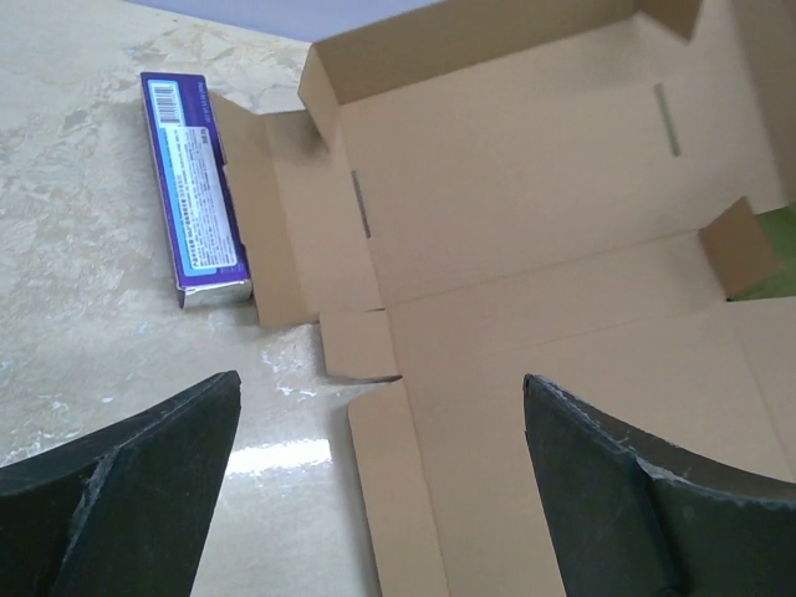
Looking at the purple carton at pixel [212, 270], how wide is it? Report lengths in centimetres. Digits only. 4.5
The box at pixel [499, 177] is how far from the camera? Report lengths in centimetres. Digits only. 39.3
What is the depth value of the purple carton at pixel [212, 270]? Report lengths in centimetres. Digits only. 33.2
